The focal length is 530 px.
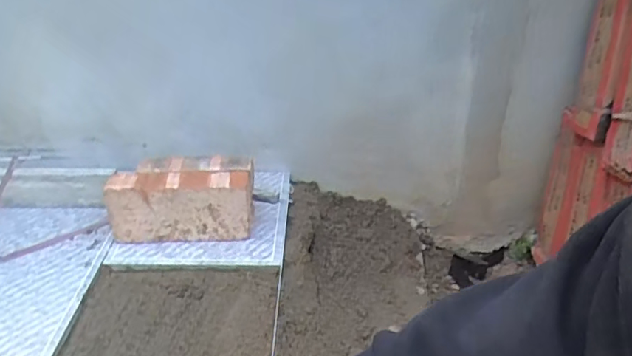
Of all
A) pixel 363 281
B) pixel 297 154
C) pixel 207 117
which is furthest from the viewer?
pixel 297 154

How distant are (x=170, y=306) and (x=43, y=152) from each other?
500 mm

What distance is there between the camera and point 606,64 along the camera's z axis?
85.0 cm

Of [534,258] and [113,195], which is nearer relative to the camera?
[113,195]

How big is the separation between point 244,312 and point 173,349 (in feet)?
0.373

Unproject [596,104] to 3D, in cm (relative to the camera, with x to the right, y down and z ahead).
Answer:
(45.9, -12.0, 86.4)

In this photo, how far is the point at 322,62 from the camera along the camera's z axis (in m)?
0.936

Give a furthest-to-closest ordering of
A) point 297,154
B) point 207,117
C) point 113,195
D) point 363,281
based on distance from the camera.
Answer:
point 297,154
point 207,117
point 363,281
point 113,195

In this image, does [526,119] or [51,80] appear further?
[526,119]

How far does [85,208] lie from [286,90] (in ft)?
1.461

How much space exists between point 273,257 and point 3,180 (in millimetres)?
516

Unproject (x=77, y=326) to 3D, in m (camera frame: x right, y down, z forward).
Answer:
(-0.348, 0.216, 0.770)

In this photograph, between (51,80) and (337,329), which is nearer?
(337,329)

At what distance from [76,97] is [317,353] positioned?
0.675m

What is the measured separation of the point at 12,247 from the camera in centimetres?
89.8

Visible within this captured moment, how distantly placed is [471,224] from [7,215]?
919 millimetres

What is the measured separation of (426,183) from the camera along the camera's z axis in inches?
42.45

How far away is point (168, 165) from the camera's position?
89.3cm

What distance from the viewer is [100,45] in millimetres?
924

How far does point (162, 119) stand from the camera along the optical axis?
3.560ft

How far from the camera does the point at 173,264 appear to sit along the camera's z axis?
2.842 ft

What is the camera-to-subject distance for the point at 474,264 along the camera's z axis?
3.480ft

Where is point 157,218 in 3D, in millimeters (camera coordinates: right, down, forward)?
(-262, 68, 875)
